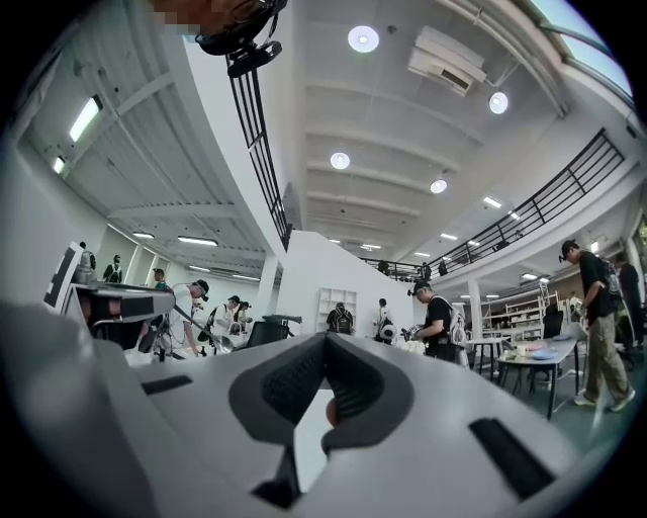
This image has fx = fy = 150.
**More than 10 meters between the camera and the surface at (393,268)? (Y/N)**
N

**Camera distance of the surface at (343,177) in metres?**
~6.23 meters

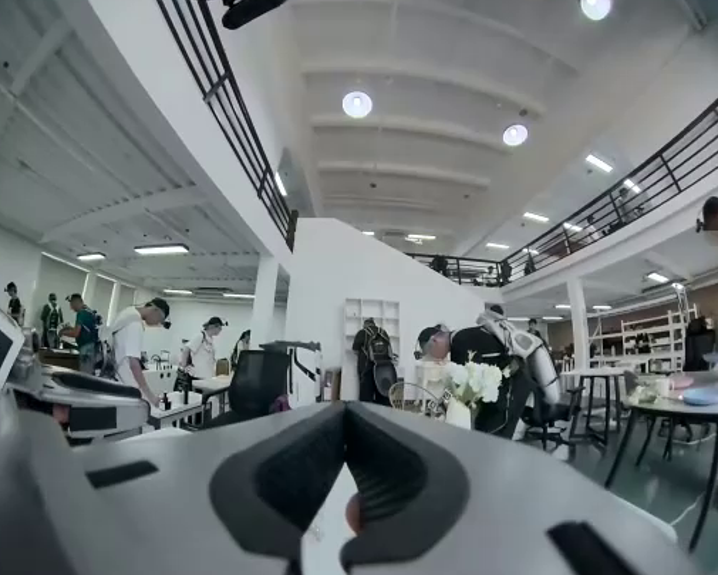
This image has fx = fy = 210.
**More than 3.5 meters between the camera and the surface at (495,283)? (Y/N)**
Y

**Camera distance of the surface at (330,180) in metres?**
~7.16 meters

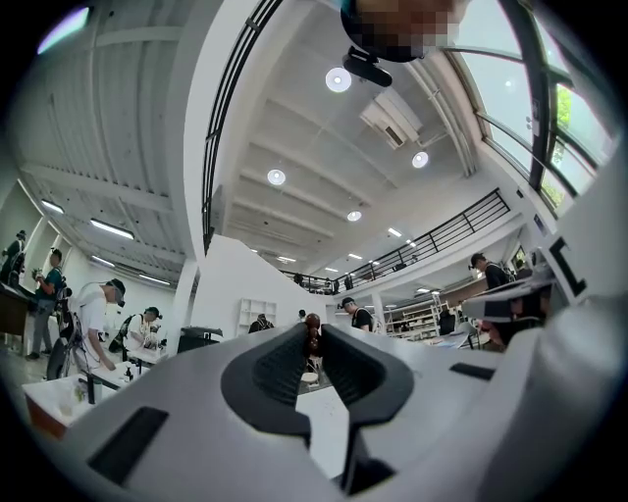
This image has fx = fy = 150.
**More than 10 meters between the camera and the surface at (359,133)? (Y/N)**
N

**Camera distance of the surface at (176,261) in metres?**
~2.93 meters

